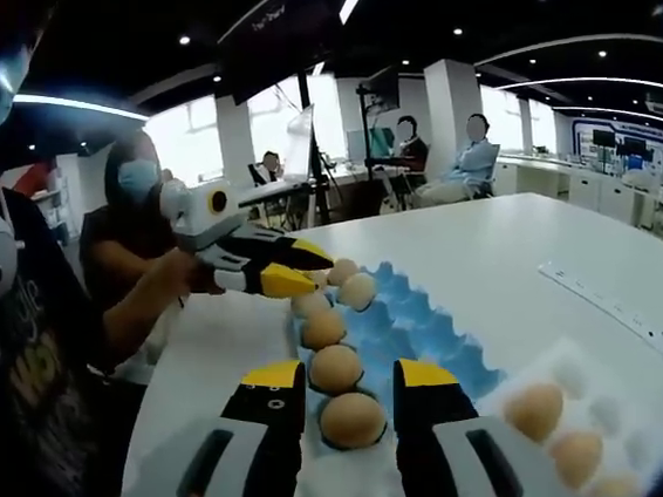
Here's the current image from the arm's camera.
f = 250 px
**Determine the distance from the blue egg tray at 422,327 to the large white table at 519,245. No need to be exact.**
roughly 34 centimetres

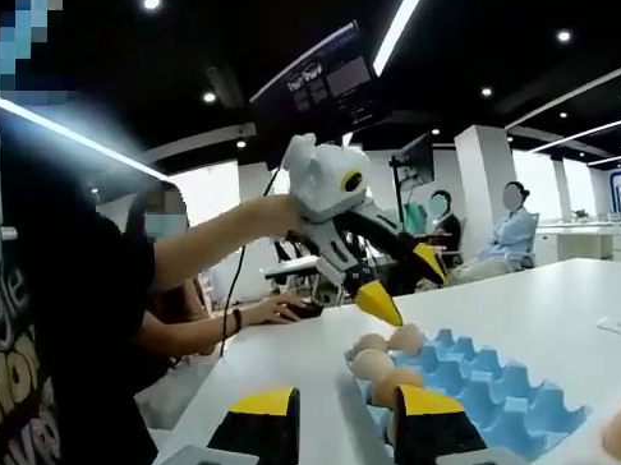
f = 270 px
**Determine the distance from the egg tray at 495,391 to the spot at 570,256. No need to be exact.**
roughly 315 centimetres

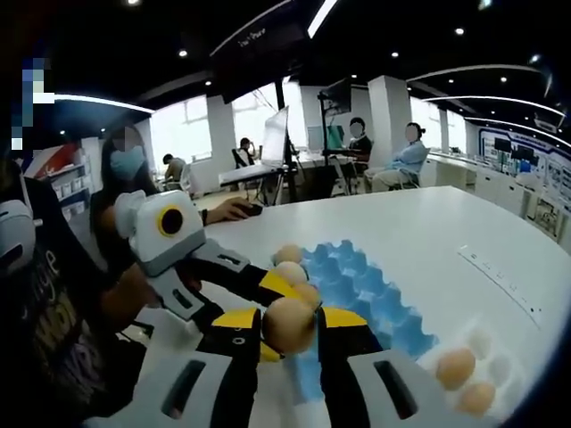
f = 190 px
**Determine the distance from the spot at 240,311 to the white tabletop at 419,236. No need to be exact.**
roughly 42 centimetres

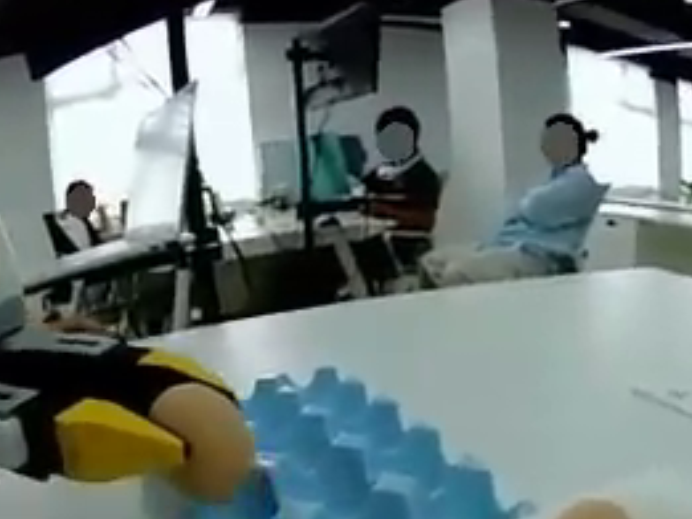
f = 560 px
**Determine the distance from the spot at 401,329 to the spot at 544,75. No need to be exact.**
roughly 443 centimetres

